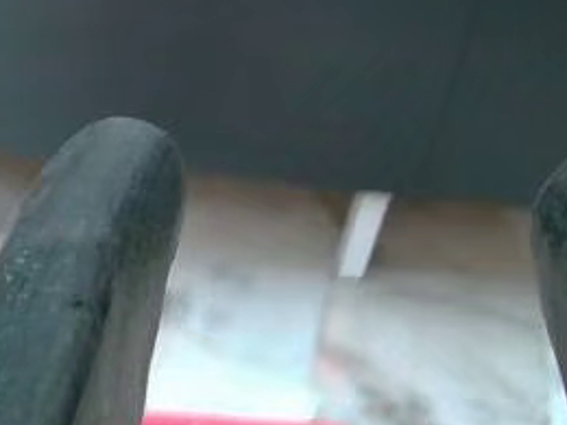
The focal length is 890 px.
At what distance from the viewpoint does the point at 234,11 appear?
88.8 centimetres

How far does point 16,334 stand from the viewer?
6.3 centimetres

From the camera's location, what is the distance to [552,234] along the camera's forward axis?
0.320 feet

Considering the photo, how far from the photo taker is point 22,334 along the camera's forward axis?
6.3 cm

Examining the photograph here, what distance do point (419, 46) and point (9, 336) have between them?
90.0cm

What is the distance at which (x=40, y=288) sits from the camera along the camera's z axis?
6.7 centimetres

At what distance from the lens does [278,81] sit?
0.940m

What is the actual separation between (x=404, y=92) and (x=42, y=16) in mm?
388

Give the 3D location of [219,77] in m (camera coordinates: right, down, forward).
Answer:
(-0.067, -0.144, 0.931)

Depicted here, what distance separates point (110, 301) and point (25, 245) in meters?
0.010

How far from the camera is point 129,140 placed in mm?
97

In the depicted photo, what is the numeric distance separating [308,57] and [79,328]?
2.889ft

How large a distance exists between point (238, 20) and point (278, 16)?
0.132 ft

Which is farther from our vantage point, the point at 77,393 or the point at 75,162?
the point at 75,162

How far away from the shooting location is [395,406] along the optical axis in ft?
3.525

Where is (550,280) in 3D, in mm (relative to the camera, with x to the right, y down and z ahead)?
(30, 7, 100)

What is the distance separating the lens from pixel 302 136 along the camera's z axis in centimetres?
98.7

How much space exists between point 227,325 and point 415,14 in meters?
0.460

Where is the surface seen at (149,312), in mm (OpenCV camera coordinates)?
(-14, 10, 93)
